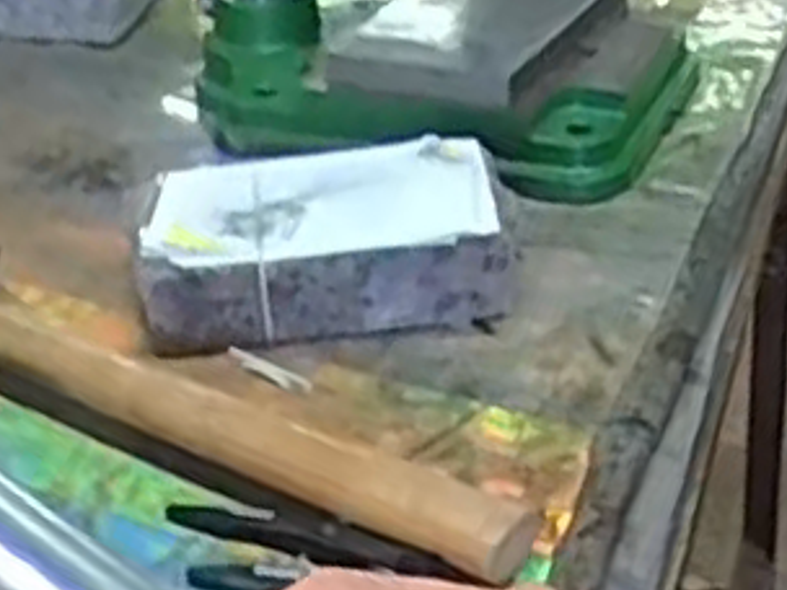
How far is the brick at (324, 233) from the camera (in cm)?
66.2
